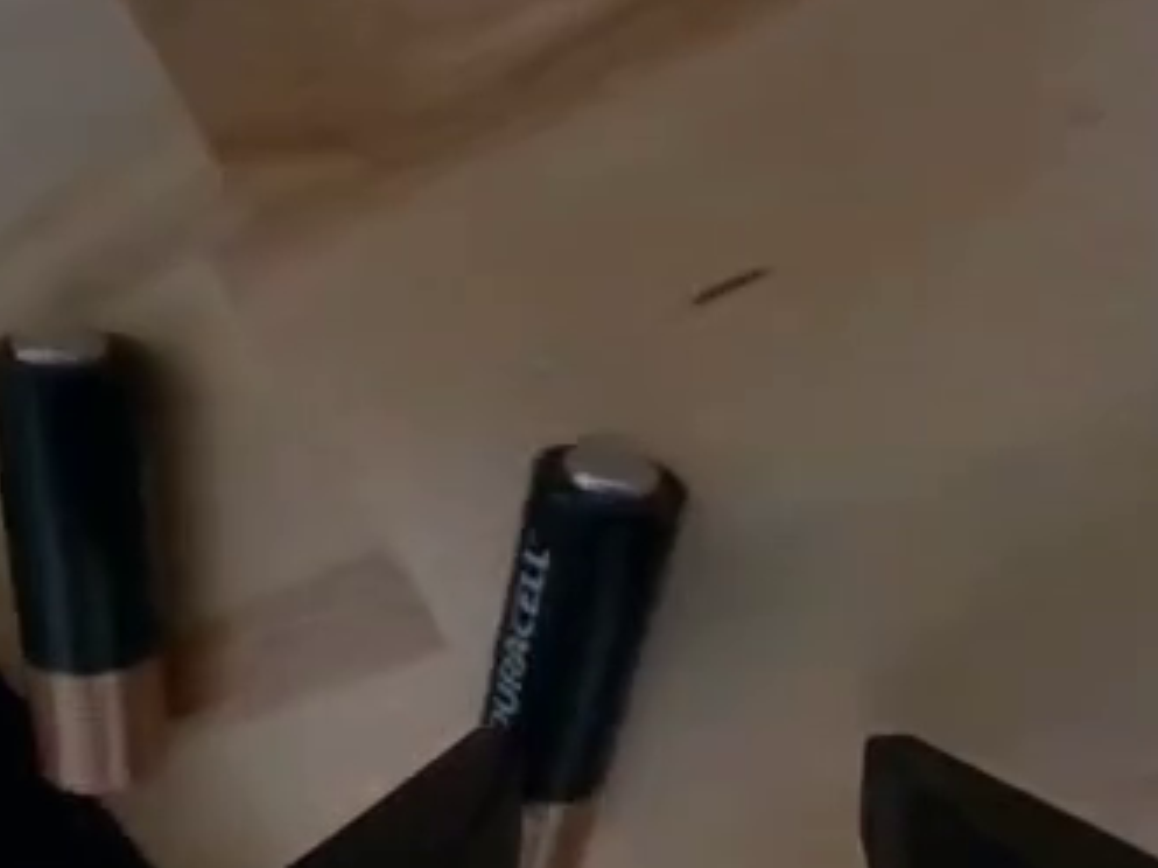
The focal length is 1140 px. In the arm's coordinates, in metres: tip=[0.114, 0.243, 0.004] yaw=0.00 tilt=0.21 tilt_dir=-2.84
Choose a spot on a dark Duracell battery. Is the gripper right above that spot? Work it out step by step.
Dark Duracell battery: at (603, 505)
Where the gripper would land: (698, 736)
Error right in the picture ≈ -0.009 m
Error up in the picture ≈ 0.027 m
Picture right, in the arm's axes = (cos(yaw), sin(yaw)) = (cos(0.00), sin(0.00)) = (1.000, 0.000)
Picture up, in the arm's axes = (-sin(yaw), cos(yaw)) = (0.000, 1.000)
Move = error right × picture right + error up × picture up = -0.009 × (1.000, 0.000) + 0.027 × (0.000, 1.000) = (-0.009, 0.027) m
New position = tip + move = (0.114, 0.243) + (-0.009, 0.027) = (0.105, 0.270) m
Distance to move = √((-0.009)² + 0.027²) = 0.028 m
Lined up (within 0.02 m)? 0.028 ≥ 0.02, so no
